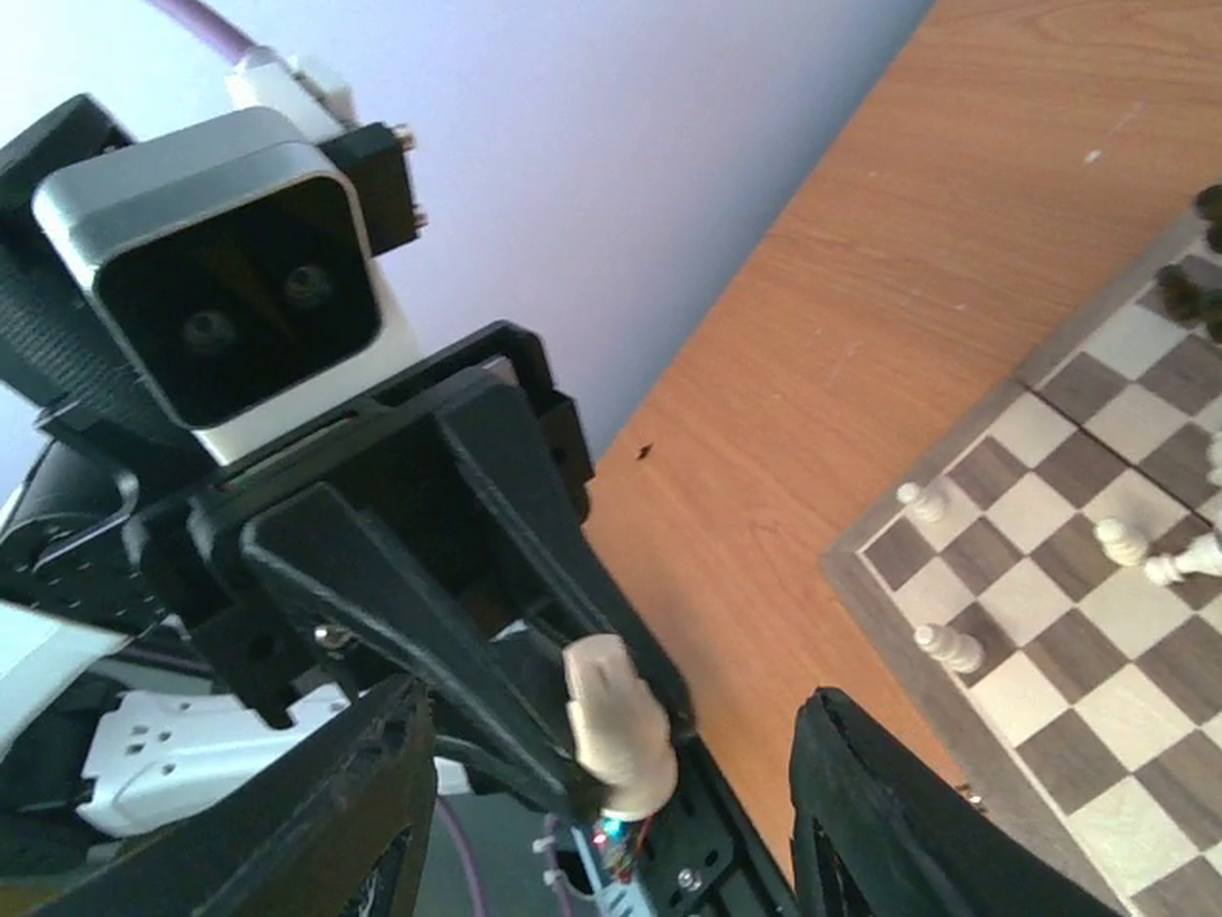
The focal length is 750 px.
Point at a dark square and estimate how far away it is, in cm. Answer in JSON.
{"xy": [1066, 755], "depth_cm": 30.0}
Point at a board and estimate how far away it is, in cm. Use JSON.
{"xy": [1089, 711], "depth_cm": 30.0}
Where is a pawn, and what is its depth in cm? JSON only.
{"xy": [927, 505], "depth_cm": 37.6}
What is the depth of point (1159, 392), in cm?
32.7
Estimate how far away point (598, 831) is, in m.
0.503
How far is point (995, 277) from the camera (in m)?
0.444
